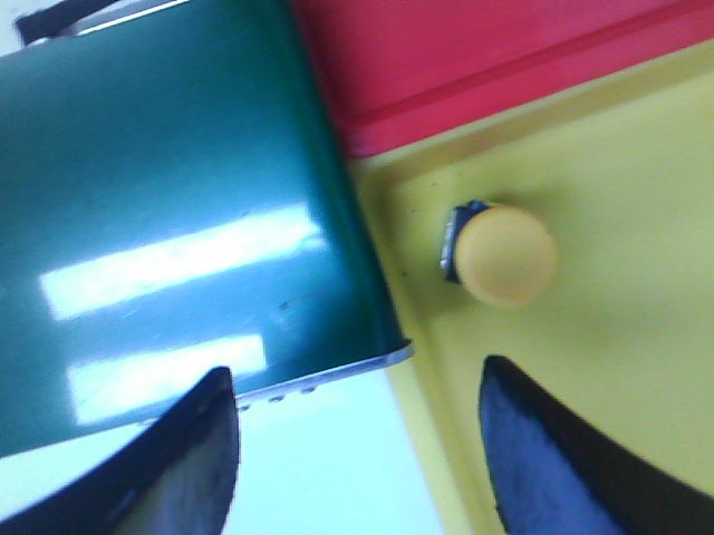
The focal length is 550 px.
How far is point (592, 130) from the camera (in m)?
0.27
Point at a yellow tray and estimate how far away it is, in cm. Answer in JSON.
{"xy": [608, 156], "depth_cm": 27.4}
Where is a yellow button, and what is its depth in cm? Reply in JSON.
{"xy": [507, 250], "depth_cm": 20.0}
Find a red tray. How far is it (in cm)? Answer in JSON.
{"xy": [413, 69], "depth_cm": 27.1}
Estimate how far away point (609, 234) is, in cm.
27.6
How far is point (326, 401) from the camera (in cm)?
29.0
